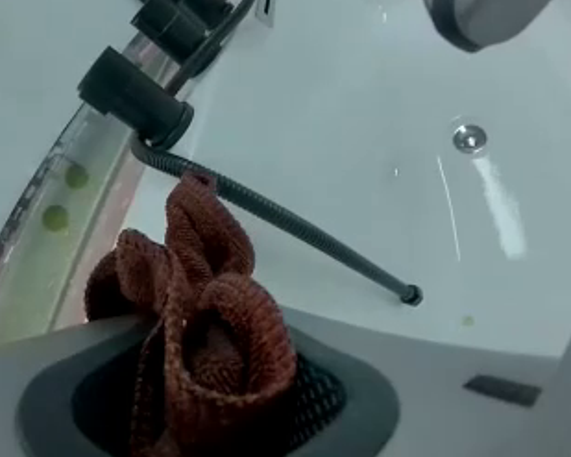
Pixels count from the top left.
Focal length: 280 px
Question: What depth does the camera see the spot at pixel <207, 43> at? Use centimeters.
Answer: 21.2

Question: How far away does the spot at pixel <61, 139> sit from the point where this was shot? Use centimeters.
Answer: 49.5

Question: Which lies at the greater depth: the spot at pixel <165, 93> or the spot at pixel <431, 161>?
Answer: spot at pixel <431, 161>

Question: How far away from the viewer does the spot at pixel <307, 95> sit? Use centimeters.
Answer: 31.0

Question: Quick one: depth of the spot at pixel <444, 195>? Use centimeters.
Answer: 48.9

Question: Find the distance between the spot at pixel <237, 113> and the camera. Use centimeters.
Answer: 21.2

